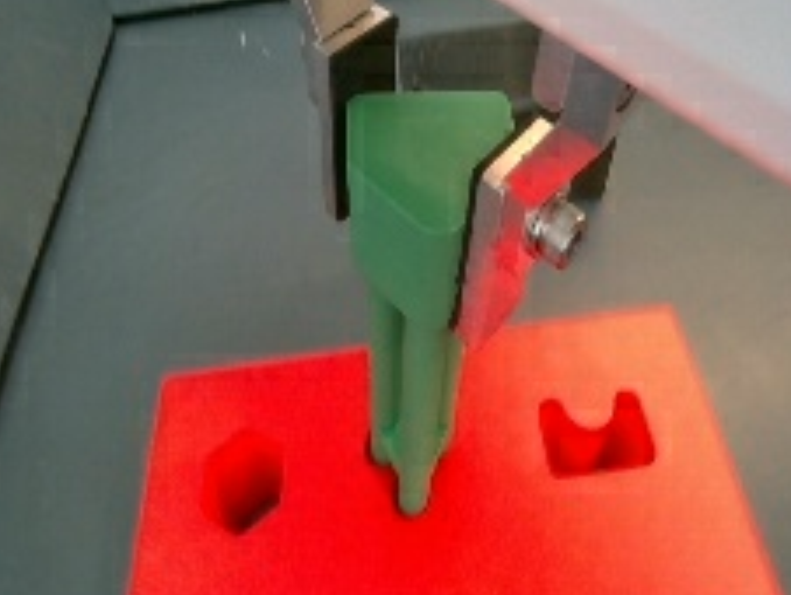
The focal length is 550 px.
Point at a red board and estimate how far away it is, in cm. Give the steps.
Location: (593, 575)
Opposite edges: (138, 556), (764, 556)
Size in pixels = 764 − 138 = 626 px
Actual size ≈ 22.7 cm
Depth = focal length × actual size ÷ size in pixels = 550 × 22.7 ÷ 626 = 19.9 cm
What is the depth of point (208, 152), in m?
0.399
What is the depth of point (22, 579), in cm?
26.2
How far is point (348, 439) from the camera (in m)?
0.224
